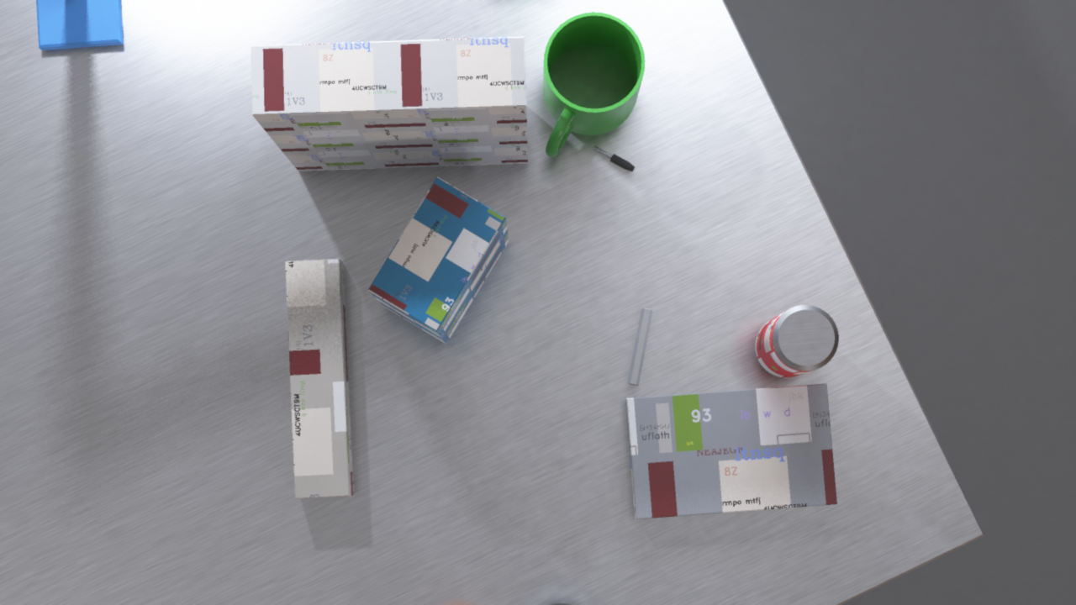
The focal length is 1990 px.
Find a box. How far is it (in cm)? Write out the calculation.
Position in the image: (730, 451)
Opposite edges: (630, 458), (832, 443)
Size in the image = sqrt((832 - 630)^2 + (458 - 443)^2) = 203 px
Real size ≈ 17.1 cm
Depth = focal length * real size / size in the image = 1990 * 17.1 / 203 = 167.6 cm
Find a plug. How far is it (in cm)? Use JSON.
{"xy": [615, 160], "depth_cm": 172.2}
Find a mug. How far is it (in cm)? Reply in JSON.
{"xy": [591, 76], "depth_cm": 173.1}
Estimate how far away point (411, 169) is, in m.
1.728
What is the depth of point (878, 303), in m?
2.434
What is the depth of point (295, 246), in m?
1.723
